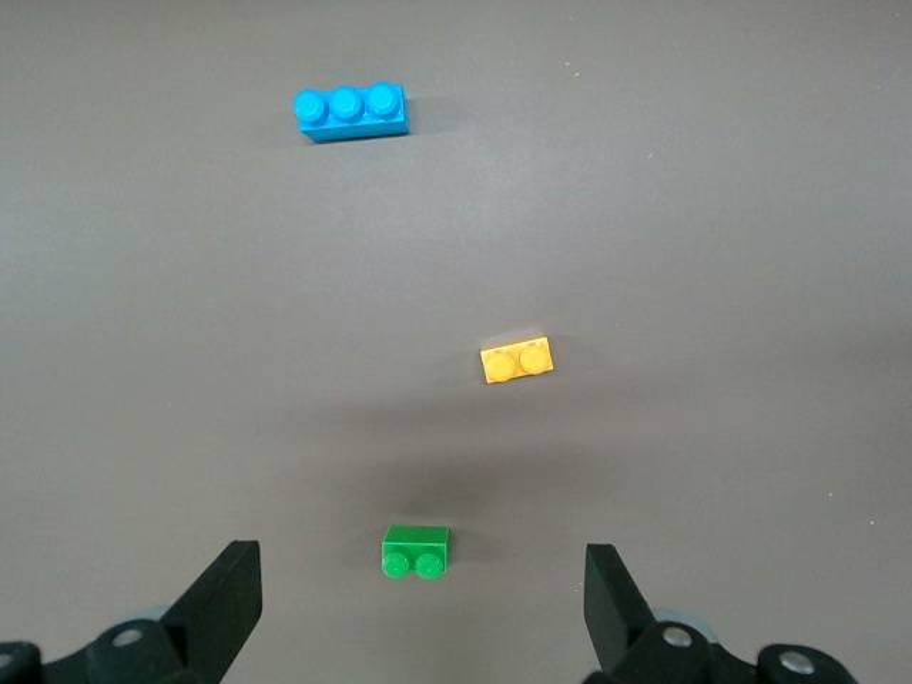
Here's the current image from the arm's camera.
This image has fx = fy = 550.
Query: Is the blue three-stud brick @ [346, 113] found to the left or right of the yellow block @ [527, 356] in this wrist-cam image?
Result: left
Query: To keep away from the green two-stud brick @ [419, 549], should the gripper head left or head right?
Result: right
Query: In image coordinates, must the yellow block @ [527, 356] move up or down to reach the green two-stud brick @ [419, 549]?
Result: down
Query: The yellow block @ [527, 356] remains still. In the picture, must the blue three-stud brick @ [346, 113] travel down or up to get to it?
Result: down
